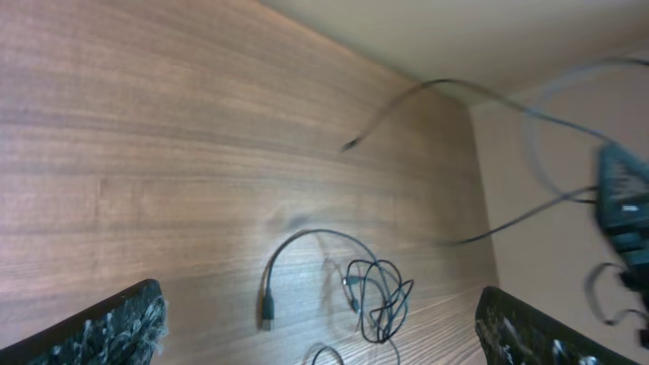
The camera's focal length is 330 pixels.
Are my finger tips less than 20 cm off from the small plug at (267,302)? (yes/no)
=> no
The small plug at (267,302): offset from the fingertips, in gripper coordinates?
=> left 7.1 cm, down 23.7 cm, forward 22.7 cm
